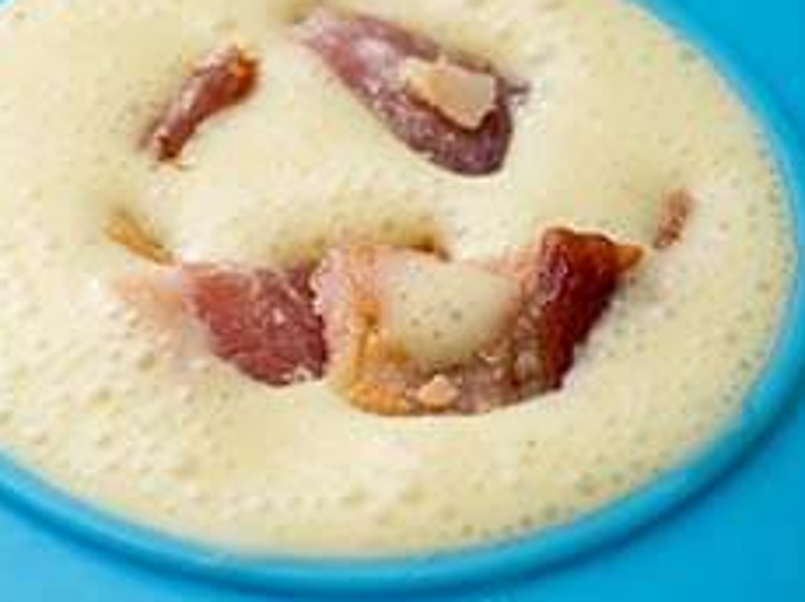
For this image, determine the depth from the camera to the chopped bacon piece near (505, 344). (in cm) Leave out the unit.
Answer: 38
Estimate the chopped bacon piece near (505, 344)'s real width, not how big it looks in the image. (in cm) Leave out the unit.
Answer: 1
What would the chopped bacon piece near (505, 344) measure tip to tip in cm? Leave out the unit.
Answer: 2
